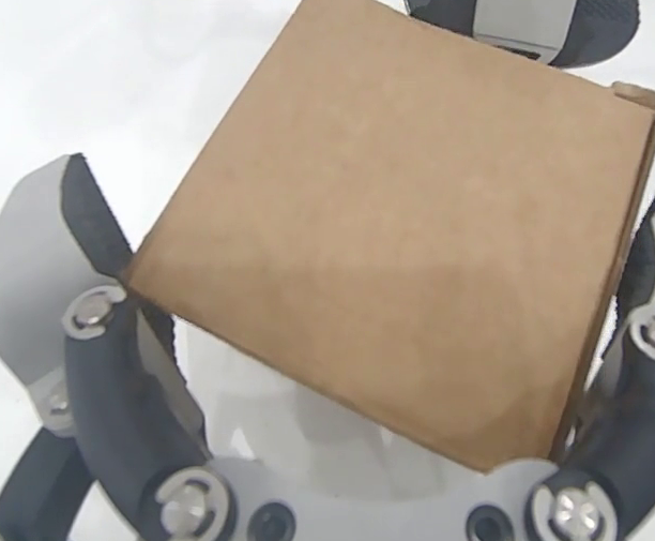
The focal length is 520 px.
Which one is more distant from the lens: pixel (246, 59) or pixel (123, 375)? Pixel (246, 59) is further.
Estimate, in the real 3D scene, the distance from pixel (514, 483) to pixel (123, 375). Around 5.5 centimetres, point to point.
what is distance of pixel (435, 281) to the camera It's about 9.1 centimetres away.
